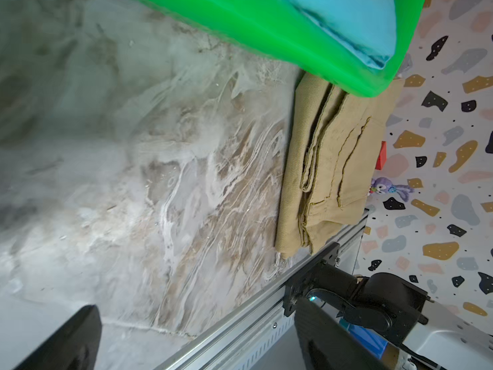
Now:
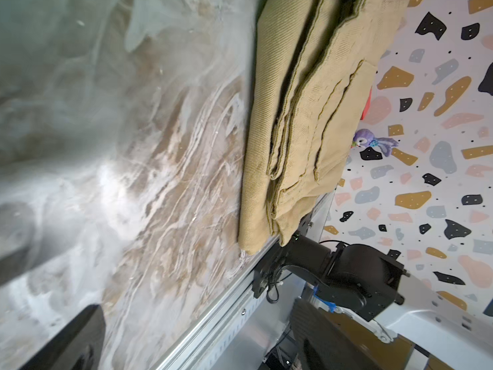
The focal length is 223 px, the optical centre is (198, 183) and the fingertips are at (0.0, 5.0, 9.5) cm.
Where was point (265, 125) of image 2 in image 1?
[300, 151]
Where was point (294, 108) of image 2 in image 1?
[319, 142]
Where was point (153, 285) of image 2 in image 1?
[218, 251]
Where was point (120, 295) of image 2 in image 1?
[200, 247]
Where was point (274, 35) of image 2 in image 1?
[306, 96]
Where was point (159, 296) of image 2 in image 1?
[219, 264]
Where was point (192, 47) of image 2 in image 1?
[259, 99]
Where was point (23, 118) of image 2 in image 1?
[189, 122]
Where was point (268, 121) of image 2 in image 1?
[302, 148]
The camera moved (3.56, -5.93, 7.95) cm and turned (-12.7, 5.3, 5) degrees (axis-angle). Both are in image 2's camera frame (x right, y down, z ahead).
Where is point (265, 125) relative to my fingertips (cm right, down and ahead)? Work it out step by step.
Match in image 1: (300, 151)
Lens distortion: small
Corrected for the turn = (300, 151) rotated by (12.7, -5.3, -5) degrees = (276, 92)
Parallax in y = 92 - 125 = -33 px
Pixels from centre = 92 - 183 = -91 px
Depth = (focal length * move down - pixels from centre * move ahead) / parallax = (223 * (-5.93) - (-91) * 7.95) / (-33) = (-1322.39 - (-723.45)) / (-33) = -598.94 / (-33) = 18.1 cm
Right of the camera: about 5.4 cm
Down from the camera: about -4.4 cm
Offset = (right, down, depth) - fingertips = (5.4, -4.4, 18.1) - (0.0, 5.0, 9.5) = (5.4, -9.4, 8.6) cm
Would closing now pinch that exact spot? no
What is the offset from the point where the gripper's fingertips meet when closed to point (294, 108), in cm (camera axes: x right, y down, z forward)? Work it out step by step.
Match in image 1: (319, 142)
Lens distortion: small
Corrected for the turn = (319, 142) rotated by (12.7, -5.3, -5) degrees = (295, 81)
Parallax in y = 81 - 108 = -27 px
Pixels from centre = 81 - 183 = -102 px
Depth = (focal length * move down - pixels from centre * move ahead) / parallax = (223 * (-5.93) - (-102) * 7.95) / (-27) = (-1322.39 - (-810.9)) / (-27) = -511.49 / (-27) = 18.9 cm
Right of the camera: about 8.1 cm
Down from the camera: about -6.0 cm
Offset = (right, down, depth) - fingertips = (8.1, -6.0, 18.9) - (0.0, 5.0, 9.5) = (8.1, -11.0, 9.4) cm
Would closing now pinch that exact spot? no
